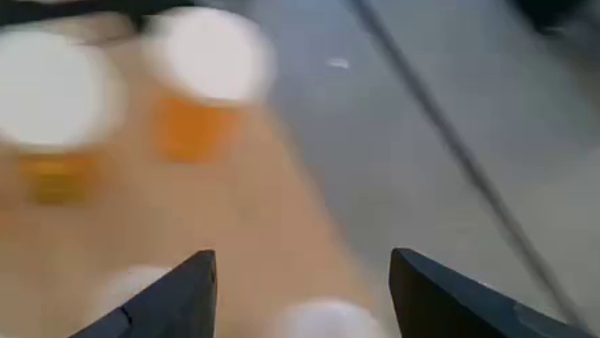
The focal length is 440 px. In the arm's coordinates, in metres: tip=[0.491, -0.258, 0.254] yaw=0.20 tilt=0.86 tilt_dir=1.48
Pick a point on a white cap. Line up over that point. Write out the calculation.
White cap: at (209, 47)
Spot straight below the gripper: (216, 330)
Offset right in the image ≈ -0.023 m
Offset up in the image ≈ 0.098 m
Image right, in the arm's axes = (cos(yaw), sin(yaw)) = (cos(0.20), sin(0.20)) = (0.980, 0.199)
Image up, in the arm's axes = (-sin(yaw), cos(yaw)) = (-0.199, 0.980)
Move = offset right × image right + offset up × image up = -0.023 × (0.980, 0.199) + 0.098 × (-0.199, 0.980) = (-0.042, 0.091) m
New position = tip + move = (0.491, -0.258) + (-0.042, 0.091) = (0.449, -0.167) m
Length of the move = √((-0.042)² + 0.091²) = 0.100 m
Already lined up (within 0.02 m)? 0.100 ≥ 0.02, so no
